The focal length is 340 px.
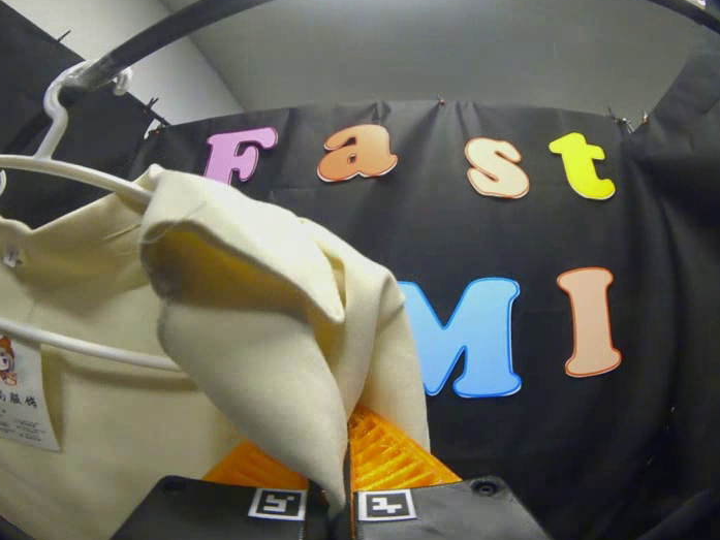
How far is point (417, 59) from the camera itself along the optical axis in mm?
2064

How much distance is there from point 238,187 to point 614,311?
1076 mm

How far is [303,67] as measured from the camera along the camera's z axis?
2.259 m

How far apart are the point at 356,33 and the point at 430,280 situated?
91.90 inches

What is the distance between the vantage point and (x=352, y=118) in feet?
3.205

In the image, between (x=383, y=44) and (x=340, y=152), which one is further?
(x=383, y=44)

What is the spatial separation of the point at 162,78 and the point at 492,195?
8.264ft

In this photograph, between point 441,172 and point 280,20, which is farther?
point 280,20

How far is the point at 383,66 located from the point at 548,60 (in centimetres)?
136.2

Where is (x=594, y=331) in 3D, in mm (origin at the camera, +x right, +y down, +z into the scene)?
(526, 161, 591)

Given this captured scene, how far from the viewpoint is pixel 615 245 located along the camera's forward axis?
67.0 centimetres

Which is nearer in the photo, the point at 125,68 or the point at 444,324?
the point at 125,68

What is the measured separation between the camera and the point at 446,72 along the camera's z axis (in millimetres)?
2151

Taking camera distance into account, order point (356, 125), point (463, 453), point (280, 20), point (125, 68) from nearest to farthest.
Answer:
point (125, 68) → point (463, 453) → point (356, 125) → point (280, 20)

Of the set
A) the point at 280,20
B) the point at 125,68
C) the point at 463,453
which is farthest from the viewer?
the point at 280,20

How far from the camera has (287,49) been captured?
80.80 inches

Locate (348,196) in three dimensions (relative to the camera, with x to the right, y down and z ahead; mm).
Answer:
(-28, -213, 827)

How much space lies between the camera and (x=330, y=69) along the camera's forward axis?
7.435 ft

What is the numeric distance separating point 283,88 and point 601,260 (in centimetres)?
290.4

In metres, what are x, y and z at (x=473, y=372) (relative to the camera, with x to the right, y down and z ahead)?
(0.229, 0.231, 0.604)

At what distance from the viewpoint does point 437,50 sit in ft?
6.342

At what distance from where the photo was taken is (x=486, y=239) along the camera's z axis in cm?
72.4

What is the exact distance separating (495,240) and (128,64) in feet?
2.464
